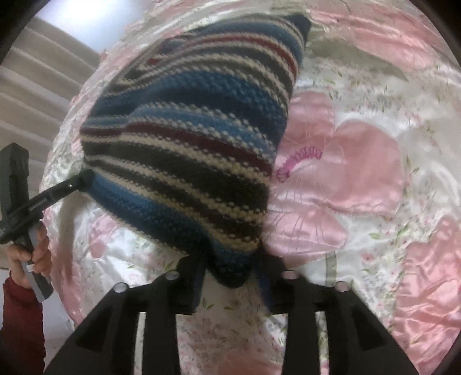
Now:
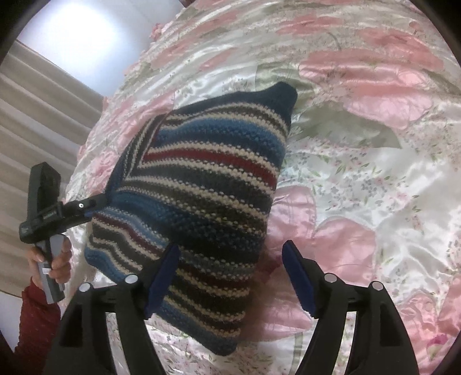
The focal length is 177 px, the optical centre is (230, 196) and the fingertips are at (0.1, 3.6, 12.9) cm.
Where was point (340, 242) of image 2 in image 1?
[364, 142]
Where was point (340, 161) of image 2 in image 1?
[353, 77]
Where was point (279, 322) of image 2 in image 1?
[304, 236]
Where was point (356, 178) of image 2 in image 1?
[370, 92]
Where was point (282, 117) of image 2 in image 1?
[300, 30]
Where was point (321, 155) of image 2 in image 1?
[334, 70]
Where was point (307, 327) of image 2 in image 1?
[340, 244]
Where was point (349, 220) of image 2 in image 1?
[369, 124]
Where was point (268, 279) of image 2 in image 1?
[287, 176]
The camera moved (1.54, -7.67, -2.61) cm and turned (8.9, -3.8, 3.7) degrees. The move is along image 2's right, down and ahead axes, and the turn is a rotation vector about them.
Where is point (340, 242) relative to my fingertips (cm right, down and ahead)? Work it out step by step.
Same point in image 1: (364, 142)
Lens distortion: too large to triangulate
Estimated depth ≈ 13.5 cm
Right of the camera ≈ 10.1 cm
Down from the camera ≈ 4.2 cm
From the fingertips = (right, down, depth) - fingertips = (10.1, 4.2, 13.5) - (0.1, 3.6, 12.9) = (10.0, 0.6, 0.6) cm
Would closing now pinch that exact spot? no
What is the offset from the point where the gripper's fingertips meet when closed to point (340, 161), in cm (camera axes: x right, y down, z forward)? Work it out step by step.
Same point in image 1: (353, 77)
Lens distortion: too large to triangulate
Estimated depth ≈ 15.4 cm
Right of the camera ≈ 11.3 cm
Down from the camera ≈ -3.6 cm
From the fingertips = (right, down, depth) - fingertips = (11.3, -3.6, 15.4) - (0.1, 3.6, 12.9) = (11.2, -7.2, 2.5) cm
Would closing now pinch that exact spot? no
